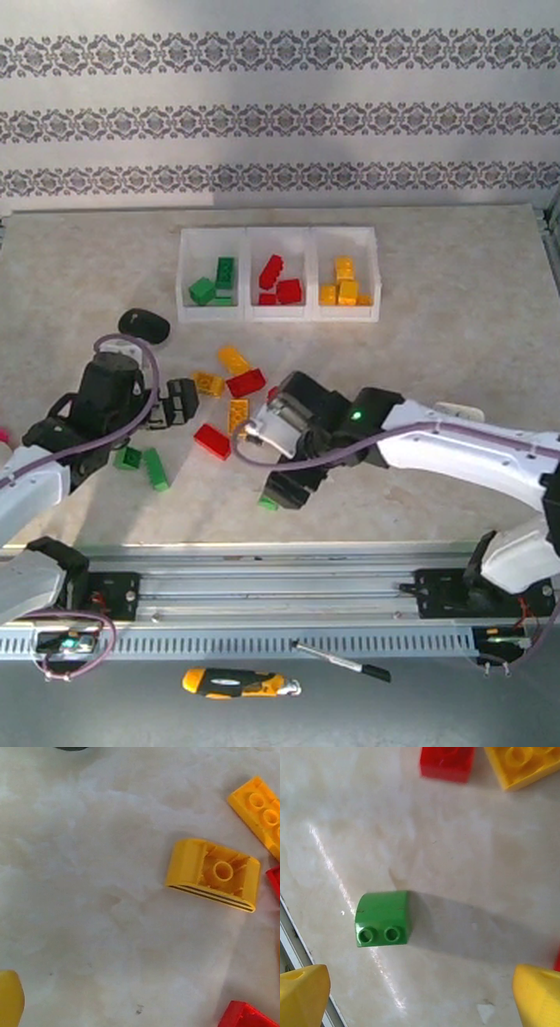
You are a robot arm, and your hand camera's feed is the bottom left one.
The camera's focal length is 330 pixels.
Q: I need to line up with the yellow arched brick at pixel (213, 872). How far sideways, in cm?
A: right by 1.9cm
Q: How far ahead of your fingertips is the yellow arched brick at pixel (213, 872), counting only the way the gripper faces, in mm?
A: about 114mm
